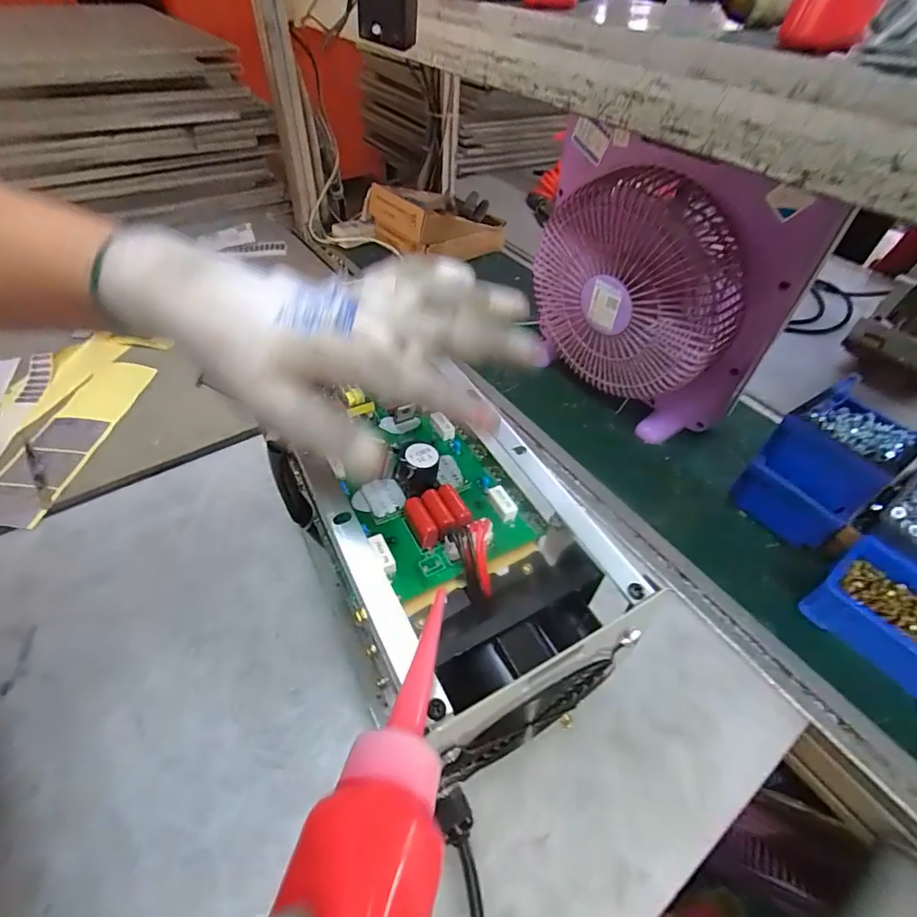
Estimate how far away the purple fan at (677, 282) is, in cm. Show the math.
Edge pixels: (567, 125), (852, 218)
Actual span ≈ 37.4 cm
Span in the image = √((852 - 567)² + (218 - 125)²) = 300 px
Focal length ≈ 460 px
Depth = focal length · actual span / span in the image = 460 · 37.4 / 300 = 57.3 cm
